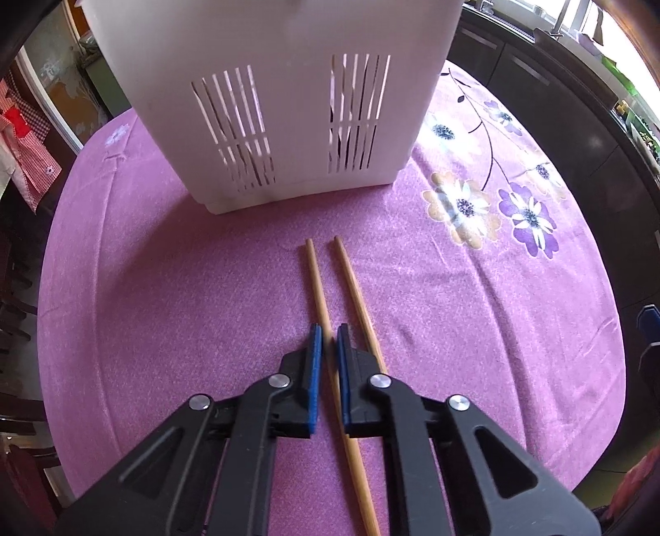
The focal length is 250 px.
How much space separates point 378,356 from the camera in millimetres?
122

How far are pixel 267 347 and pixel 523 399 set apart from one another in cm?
16.8

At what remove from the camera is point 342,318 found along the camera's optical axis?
5.25 inches

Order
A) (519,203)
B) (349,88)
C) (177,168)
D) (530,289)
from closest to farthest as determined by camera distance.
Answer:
(349,88)
(177,168)
(530,289)
(519,203)

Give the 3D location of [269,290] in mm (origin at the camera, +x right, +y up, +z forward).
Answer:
(-32, -11, 138)

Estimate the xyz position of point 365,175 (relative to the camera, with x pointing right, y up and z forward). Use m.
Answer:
(0.023, 0.059, 0.148)

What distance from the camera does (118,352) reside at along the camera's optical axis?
12.1 centimetres

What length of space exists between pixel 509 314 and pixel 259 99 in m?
0.183

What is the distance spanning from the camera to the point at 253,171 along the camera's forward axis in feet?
0.408

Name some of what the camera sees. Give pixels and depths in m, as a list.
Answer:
- fuzzy purple cloth (164, 297): 0.136 m
- slotted white plastic holder (280, 103): 0.087 m

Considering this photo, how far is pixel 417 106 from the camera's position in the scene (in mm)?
99

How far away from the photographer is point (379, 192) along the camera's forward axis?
16.2 cm

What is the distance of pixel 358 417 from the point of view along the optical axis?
68mm

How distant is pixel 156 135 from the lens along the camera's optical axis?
0.270ft

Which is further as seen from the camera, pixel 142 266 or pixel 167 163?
pixel 167 163

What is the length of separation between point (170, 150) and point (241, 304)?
91mm

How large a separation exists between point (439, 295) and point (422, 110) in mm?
103

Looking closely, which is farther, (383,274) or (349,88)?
(383,274)
